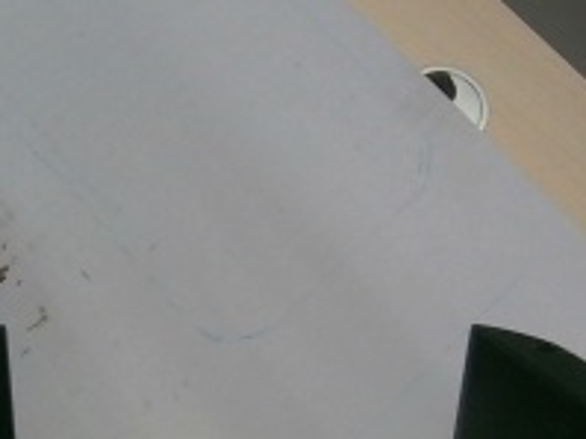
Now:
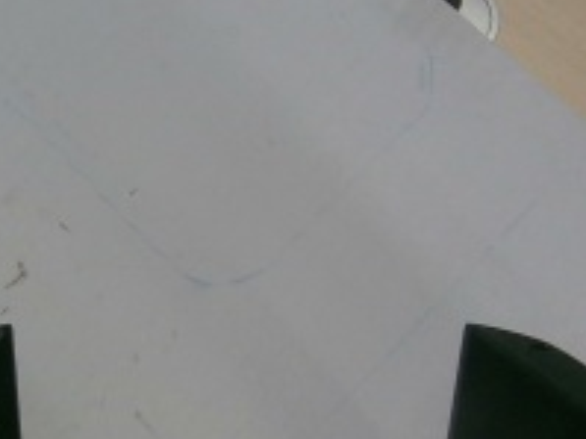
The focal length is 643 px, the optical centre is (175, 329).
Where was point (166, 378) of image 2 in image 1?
[176, 425]
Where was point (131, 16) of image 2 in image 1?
[158, 82]
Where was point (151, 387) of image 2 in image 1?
[161, 432]
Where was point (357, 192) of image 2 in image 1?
[359, 262]
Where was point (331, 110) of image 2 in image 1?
[338, 184]
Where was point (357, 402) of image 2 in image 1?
out of view
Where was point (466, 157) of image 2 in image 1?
[458, 237]
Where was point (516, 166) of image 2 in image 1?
[501, 248]
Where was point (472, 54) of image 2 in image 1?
[466, 143]
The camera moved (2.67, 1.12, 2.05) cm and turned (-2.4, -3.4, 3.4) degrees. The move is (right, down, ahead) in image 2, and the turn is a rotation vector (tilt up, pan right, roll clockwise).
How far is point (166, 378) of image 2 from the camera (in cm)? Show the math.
In image 1: (176, 425)
Lens distortion: small
Corrected for the turn = (176, 425) rotated by (2.4, 3.4, -3.4) degrees = (219, 396)
Shift in x = 219 - 166 = 53 px
Pixels from centre = 219 - 175 = 44 px
Depth = (focal length * move right - pixels from centre * move ahead) / shift = (643 * 2.67 - 44 * 2.05) / 53 = (1716.81 - 90.2) / 53 = 1626.61 / 53 = 30.7 cm
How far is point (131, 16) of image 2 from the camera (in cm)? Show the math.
In image 1: (158, 82)
Lens distortion: small
Corrected for the turn = (158, 82) rotated by (2.4, 3.4, -3.4) degrees = (181, 51)
Shift in x = 181 - 131 = 50 px
Pixels from centre = 181 - 175 = 6 px
Depth = (focal length * move right - pixels from centre * move ahead) / shift = (643 * 2.67 - 6 * 2.05) / 50 = (1716.81 - 12.3) / 50 = 1704.51 / 50 = 34.1 cm
